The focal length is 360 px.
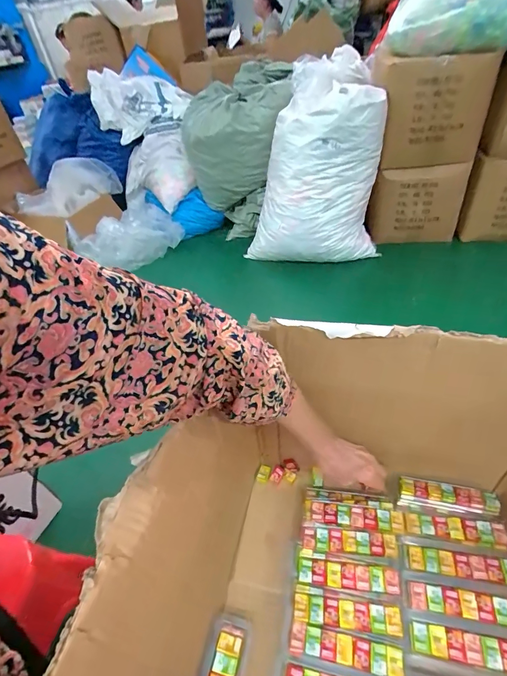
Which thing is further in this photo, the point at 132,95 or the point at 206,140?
the point at 132,95

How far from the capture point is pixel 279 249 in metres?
1.626

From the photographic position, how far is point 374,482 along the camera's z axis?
479mm

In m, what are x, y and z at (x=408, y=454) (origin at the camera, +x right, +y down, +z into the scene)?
(0.221, 0.166, 0.508)

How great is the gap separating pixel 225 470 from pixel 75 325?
33.6 centimetres

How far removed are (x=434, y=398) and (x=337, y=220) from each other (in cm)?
128.1

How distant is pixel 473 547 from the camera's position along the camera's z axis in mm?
448

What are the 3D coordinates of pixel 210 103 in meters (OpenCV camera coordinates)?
(-0.191, -1.051, 1.596)

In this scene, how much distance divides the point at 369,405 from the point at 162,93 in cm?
213.6

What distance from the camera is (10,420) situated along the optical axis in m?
0.189

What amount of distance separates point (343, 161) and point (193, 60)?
1264 millimetres

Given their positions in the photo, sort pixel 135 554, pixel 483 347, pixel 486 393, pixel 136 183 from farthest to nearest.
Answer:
pixel 136 183, pixel 486 393, pixel 483 347, pixel 135 554

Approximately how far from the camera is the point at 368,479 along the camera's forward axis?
1.552 ft

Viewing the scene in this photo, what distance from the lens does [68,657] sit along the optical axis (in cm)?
20.7

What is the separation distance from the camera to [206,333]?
0.277m

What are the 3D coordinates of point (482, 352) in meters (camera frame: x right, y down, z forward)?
(0.239, 0.015, 0.371)

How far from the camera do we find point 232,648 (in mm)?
399

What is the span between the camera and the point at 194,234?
2090 millimetres

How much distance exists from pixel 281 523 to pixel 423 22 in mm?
2113

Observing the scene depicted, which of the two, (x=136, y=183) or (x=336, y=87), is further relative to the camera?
(x=136, y=183)

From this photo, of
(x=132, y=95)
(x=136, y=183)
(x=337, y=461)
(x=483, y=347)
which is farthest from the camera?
(x=136, y=183)

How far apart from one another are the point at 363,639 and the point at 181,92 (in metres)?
2.272

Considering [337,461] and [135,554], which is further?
[337,461]
